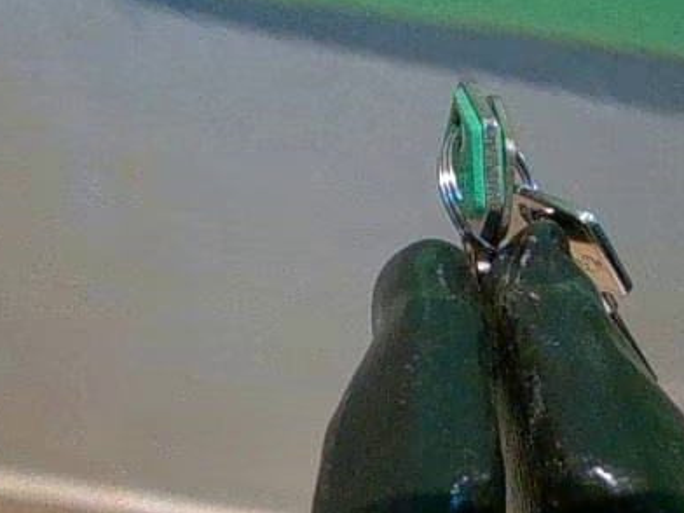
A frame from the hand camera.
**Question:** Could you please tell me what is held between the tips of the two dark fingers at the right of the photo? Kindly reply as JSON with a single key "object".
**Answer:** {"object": "a bunch of small metal and green items on a metal ring, like a keyring"}

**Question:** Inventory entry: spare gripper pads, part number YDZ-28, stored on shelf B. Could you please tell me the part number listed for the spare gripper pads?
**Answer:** The part number listed is YDZ-28.

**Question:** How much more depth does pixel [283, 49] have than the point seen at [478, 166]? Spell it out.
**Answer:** Twenty-three centimetres

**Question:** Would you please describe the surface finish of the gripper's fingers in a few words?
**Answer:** Smooth and glossy, with light specks

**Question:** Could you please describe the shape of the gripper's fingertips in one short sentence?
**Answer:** The fingertips are rounded.

